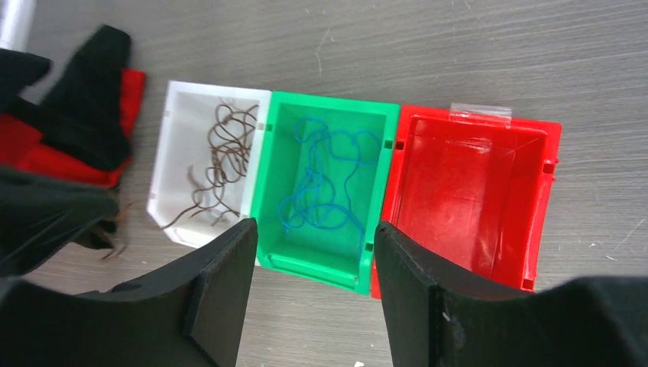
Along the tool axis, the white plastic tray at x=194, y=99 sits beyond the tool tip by 23 cm.
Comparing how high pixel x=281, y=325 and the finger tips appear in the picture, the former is lower.
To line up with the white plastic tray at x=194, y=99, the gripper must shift left.
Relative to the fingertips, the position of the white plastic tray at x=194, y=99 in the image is higher.
